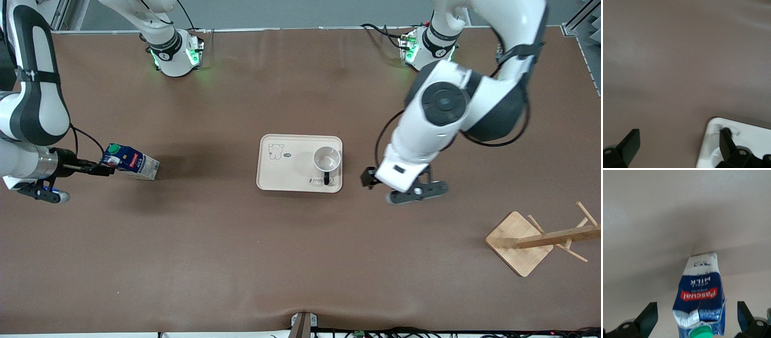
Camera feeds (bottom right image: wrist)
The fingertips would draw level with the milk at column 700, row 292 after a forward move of 4.0 cm.
